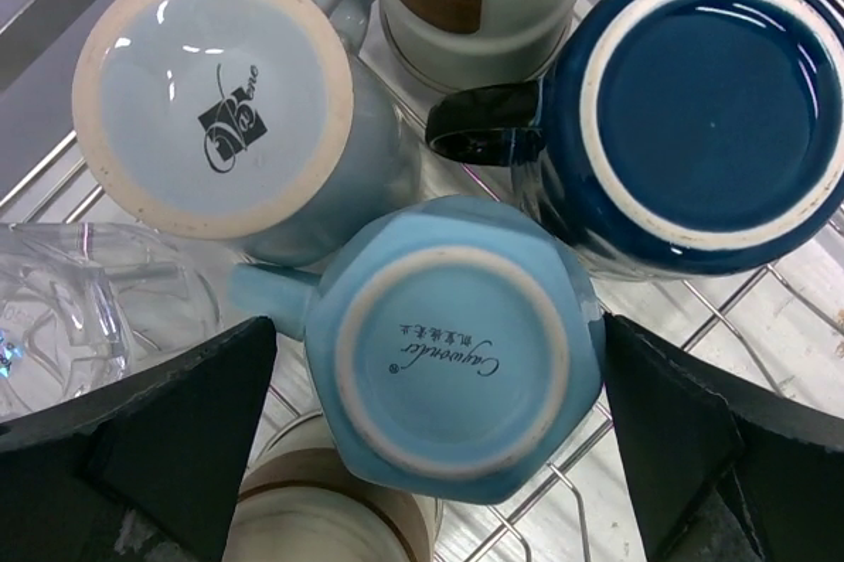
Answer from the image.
(1) From the camera's viewpoint, would 'go left of the light blue cup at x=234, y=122' be a good hint for finding the blue mug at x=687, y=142?
Solution: no
(2) Suppose the arm on whichever side of the frame is closer handles the light blue cup. Is that the left-side arm?
Solution: yes
(3) If this image is rotated 90 degrees clockwise, would the blue mug end up above or below the gripper?
Solution: below
